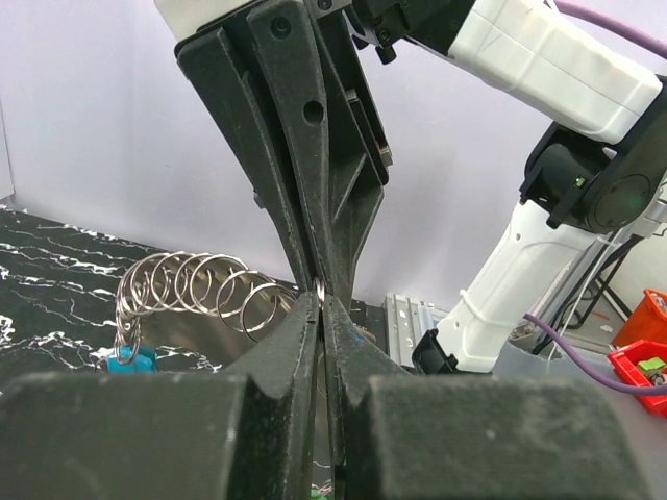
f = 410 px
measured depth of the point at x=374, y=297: 32 inches
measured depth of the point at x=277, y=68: 6 inches
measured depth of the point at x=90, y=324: 22 inches
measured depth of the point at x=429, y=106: 24 inches
